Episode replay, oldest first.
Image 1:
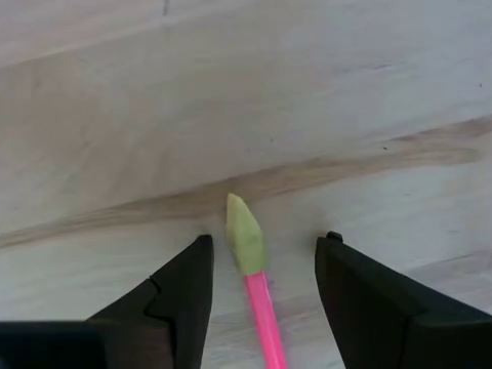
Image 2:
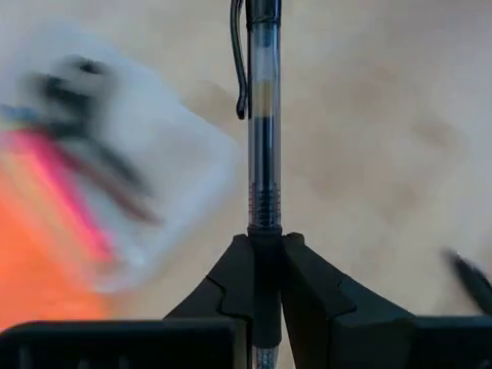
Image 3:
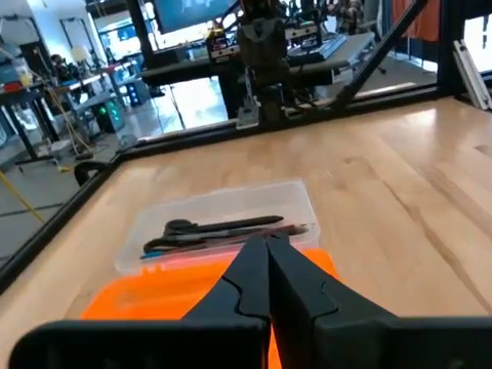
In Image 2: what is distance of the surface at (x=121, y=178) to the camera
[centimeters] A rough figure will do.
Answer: 25 centimeters.
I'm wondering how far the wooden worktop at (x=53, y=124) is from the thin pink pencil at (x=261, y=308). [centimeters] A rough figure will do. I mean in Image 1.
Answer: 8 centimeters.
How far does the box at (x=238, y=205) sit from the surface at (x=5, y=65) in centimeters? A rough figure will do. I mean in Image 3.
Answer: 412 centimeters.
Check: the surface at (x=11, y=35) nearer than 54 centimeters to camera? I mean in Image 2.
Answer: Yes.
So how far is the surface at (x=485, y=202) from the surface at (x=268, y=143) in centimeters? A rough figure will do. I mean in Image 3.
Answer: 40 centimeters.
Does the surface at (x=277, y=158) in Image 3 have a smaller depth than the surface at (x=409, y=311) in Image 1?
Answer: No.
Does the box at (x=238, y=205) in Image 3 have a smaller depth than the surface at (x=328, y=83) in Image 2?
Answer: No.
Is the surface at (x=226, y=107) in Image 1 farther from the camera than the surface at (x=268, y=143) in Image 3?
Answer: No.
